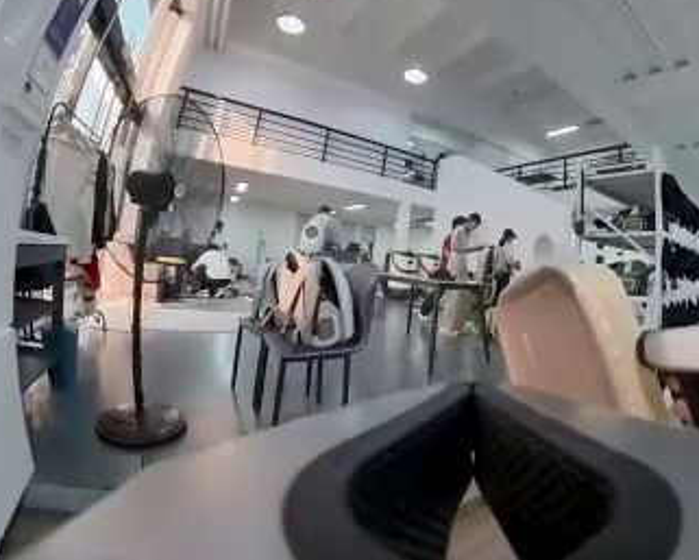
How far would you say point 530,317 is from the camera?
0.238 meters

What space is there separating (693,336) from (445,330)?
393.3cm

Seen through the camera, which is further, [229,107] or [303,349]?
[229,107]

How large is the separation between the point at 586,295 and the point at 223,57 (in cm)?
693.9

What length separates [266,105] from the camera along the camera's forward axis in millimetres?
5718

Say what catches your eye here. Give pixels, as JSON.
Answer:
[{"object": "people", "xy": [471, 249]}]

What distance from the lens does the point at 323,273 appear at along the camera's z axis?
63.30 inches

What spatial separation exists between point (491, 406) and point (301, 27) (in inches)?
255.41

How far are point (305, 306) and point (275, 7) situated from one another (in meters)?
5.565

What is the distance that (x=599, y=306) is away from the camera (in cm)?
16.3

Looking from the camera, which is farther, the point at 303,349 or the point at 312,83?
the point at 312,83

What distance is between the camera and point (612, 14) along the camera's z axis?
1204 mm

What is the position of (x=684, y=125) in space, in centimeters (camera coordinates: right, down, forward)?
(337.3, -155.2, 196.3)

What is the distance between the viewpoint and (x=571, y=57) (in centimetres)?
162.5

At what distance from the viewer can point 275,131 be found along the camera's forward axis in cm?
589.6

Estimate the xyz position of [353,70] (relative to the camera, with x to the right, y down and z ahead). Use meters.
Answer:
(-0.134, -3.999, 5.729)

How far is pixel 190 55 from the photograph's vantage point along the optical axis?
4.979 m

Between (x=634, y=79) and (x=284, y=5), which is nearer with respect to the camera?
(x=634, y=79)
